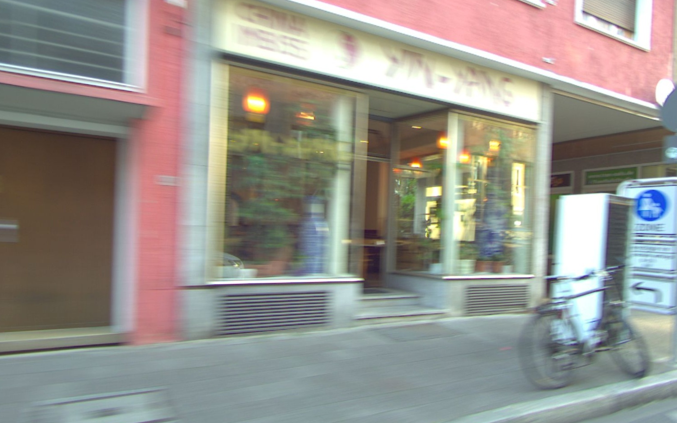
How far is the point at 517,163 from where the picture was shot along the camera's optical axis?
8179 millimetres

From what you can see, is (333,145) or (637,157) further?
(637,157)

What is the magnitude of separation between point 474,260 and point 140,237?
528 centimetres

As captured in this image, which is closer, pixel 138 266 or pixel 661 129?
pixel 138 266

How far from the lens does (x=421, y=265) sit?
794 cm

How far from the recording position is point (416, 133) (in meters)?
10.0

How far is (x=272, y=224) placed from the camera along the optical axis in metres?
5.61

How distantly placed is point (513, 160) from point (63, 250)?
7189 millimetres

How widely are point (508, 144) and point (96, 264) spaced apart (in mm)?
6490

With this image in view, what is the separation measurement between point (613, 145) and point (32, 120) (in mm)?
14844

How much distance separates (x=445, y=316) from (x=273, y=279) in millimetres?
2825

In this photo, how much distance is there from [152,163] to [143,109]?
0.58 metres

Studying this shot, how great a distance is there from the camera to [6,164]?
13.9 feet

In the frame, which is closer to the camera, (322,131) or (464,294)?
(322,131)

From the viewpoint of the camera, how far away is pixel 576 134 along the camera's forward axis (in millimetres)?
11994

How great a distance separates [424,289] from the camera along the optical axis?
7069 mm

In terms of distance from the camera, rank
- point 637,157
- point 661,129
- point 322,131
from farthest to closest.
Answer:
point 637,157, point 661,129, point 322,131

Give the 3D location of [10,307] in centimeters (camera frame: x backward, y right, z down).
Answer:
(-421, -330, 93)

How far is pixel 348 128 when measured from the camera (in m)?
6.29

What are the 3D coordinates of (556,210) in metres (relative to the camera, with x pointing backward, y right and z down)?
(-6.06, 2.87, -0.01)

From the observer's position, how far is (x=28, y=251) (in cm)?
430

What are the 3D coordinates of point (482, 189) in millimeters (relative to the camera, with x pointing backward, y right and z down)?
(-7700, 2436, -352)

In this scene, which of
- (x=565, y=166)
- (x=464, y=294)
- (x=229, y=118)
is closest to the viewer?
(x=229, y=118)
